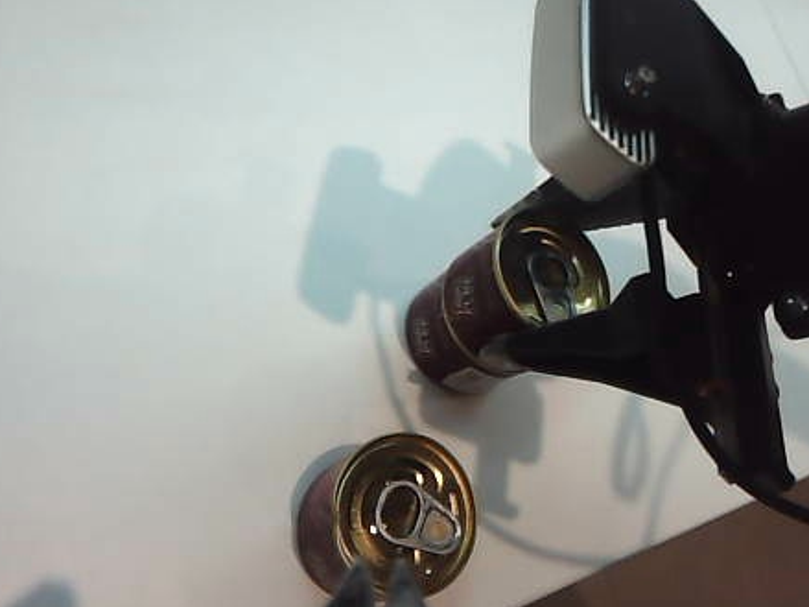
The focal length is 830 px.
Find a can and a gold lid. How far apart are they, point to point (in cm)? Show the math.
Can: at (389, 504), depth ≈ 28.0 cm
Gold lid: at (551, 279), depth ≈ 29.9 cm
Offset in the image plane ≈ 9.4 cm
Depth offset = 29.9 - 28.0 = 1.9 cm
Total distance = √(offset in the image plane² + depth offset²) = √(9.4² + 1.9²) = 9.6 cm
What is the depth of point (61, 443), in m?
0.271
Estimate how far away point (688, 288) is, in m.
0.447
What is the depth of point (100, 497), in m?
0.270
